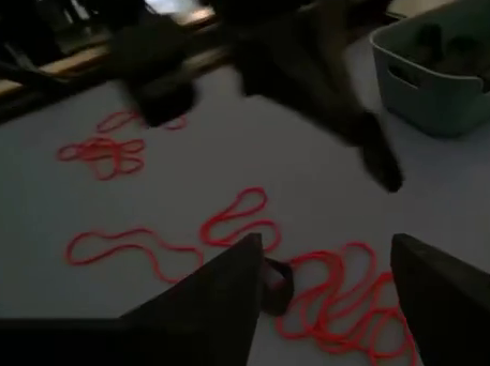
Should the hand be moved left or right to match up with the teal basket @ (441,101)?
right
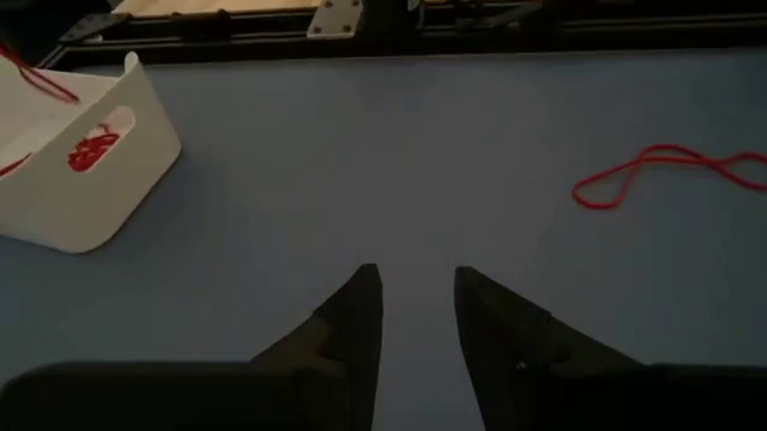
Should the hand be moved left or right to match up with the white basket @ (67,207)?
left
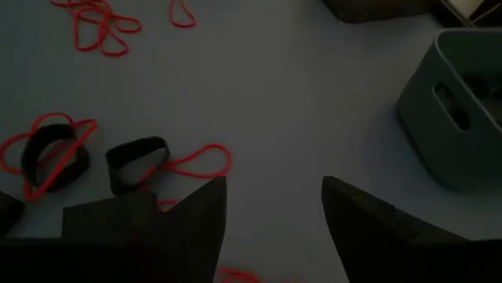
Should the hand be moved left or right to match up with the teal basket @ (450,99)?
right
